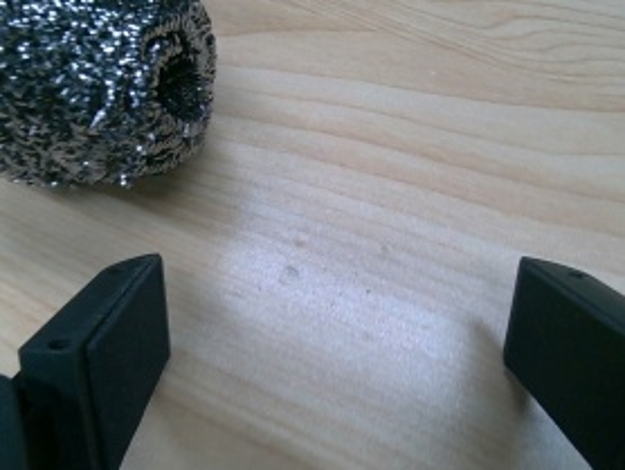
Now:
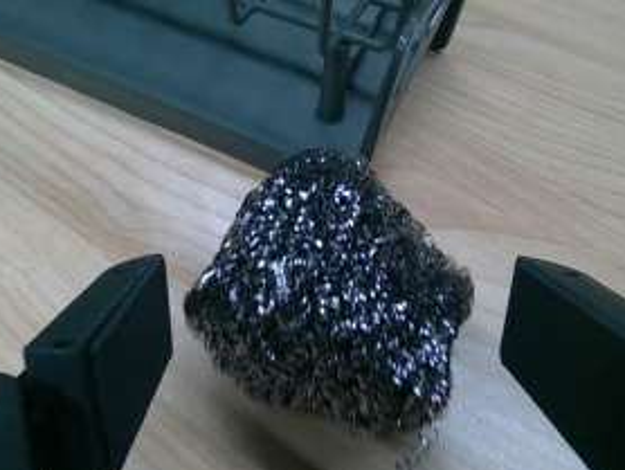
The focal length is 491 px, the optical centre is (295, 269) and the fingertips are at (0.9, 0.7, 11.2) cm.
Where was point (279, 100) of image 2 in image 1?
out of view
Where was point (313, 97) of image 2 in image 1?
out of view
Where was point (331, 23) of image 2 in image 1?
out of view
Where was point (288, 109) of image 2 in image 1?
out of view
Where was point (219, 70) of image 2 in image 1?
out of view
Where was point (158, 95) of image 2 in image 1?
out of view
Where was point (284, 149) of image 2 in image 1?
out of view
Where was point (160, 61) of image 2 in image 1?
out of view
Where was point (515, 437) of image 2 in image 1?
[330, 206]
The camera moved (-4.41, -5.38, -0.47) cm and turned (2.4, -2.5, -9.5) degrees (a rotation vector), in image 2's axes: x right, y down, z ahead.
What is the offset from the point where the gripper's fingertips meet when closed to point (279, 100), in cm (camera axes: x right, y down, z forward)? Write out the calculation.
Same point in image 1: out of view, so can't triangulate
Estimated depth ≈ 15.9 cm
Right of the camera = (x - centre x) * depth / focal length = (279 - 295) * 15.9 / 491 = -0.5 cm
Down from the camera = (y - centre y) * depth / focal length = (100 - 269) * 15.9 / 491 = -5.5 cm
Offset = (right, down, depth) - fingertips = (-0.5, -5.5, 15.9) - (0.9, 0.7, 11.2) = (-1.4, -6.2, 4.7) cm
Between the fingers? no
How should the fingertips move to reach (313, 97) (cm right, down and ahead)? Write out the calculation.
Same point in image 1: out of view, so can't triangulate
Estimated depth ≈ 15.8 cm
Right of the camera = (x - centre x) * depth / focal length = (313 - 295) * 15.8 / 491 = 0.6 cm
Down from the camera = (y - centre y) * depth / focal length = (97 - 269) * 15.8 / 491 = -5.5 cm
Offset = (right, down, depth) - fingertips = (0.6, -5.5, 15.8) - (0.9, 0.7, 11.2) = (-0.3, -6.2, 4.6) cm
Between the fingers? no
